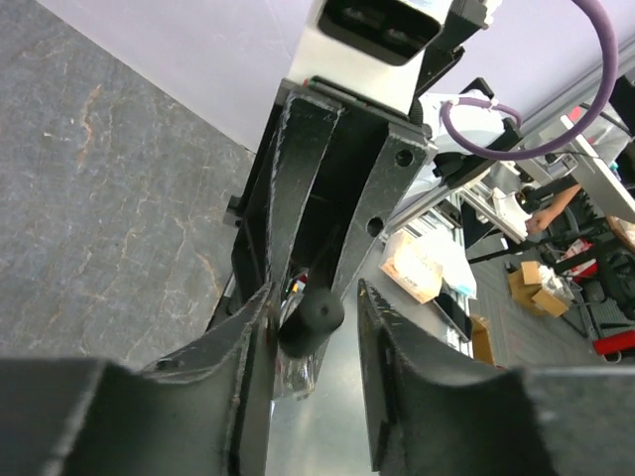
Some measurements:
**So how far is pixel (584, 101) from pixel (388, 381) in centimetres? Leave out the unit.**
82.9

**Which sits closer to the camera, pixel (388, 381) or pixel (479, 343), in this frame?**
pixel (388, 381)

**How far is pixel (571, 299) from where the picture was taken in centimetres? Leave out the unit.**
311.3

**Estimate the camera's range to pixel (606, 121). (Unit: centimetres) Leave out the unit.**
80.7

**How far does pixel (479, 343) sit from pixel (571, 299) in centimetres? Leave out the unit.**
206.9

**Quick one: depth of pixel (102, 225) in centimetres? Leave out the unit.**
53.0

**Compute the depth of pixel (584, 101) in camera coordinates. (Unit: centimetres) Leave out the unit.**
70.6

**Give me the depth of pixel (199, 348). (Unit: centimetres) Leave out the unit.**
8.5

